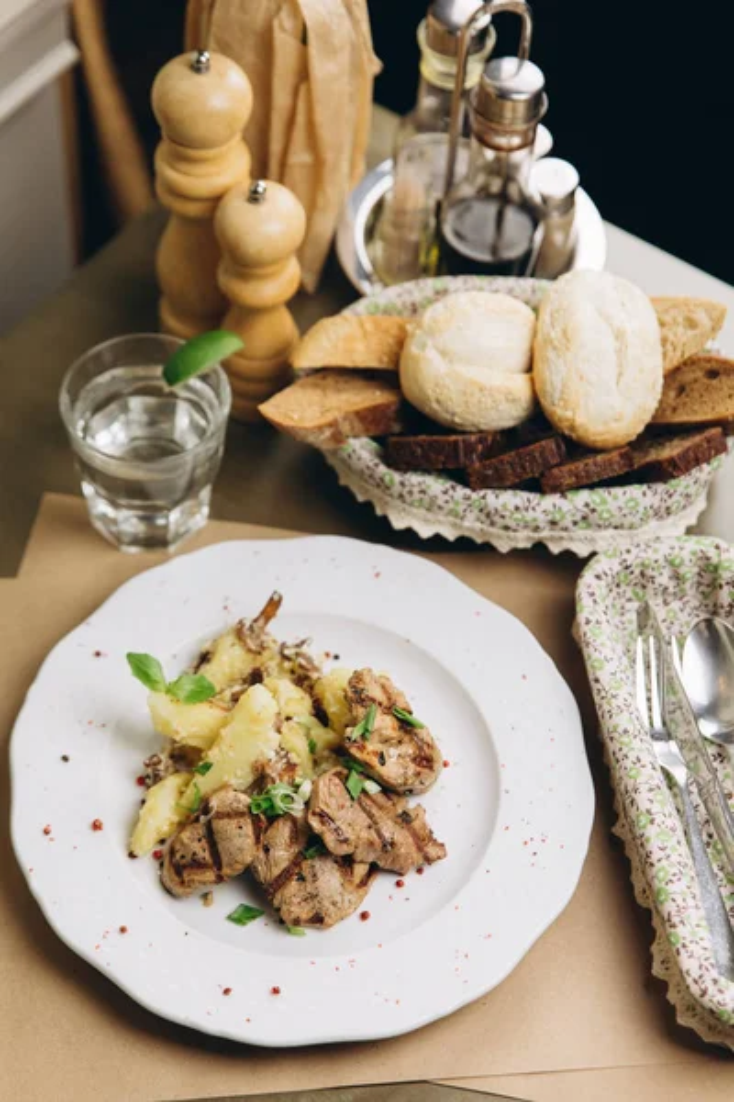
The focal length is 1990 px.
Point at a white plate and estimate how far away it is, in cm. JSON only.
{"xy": [468, 807], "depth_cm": 99.3}
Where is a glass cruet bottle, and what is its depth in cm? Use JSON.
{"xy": [496, 175], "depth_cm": 117.8}
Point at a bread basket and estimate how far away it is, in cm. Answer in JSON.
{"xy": [511, 507], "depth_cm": 107.0}
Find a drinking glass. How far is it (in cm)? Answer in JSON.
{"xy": [144, 441], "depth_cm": 112.4}
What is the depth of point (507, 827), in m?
0.979
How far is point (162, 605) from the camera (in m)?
1.048
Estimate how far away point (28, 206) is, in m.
1.435
